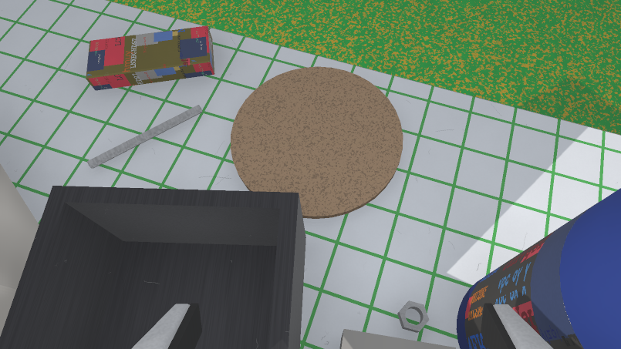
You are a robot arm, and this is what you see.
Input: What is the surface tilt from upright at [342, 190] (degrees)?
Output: 90 degrees
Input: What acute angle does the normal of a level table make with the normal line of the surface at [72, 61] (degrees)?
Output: 0 degrees
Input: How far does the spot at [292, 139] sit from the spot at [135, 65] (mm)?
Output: 111 mm
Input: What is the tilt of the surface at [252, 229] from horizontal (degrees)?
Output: 90 degrees
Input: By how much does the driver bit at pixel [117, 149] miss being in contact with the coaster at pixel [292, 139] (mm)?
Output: 22 mm
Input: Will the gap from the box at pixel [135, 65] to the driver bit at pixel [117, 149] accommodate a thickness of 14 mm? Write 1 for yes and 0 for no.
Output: 1
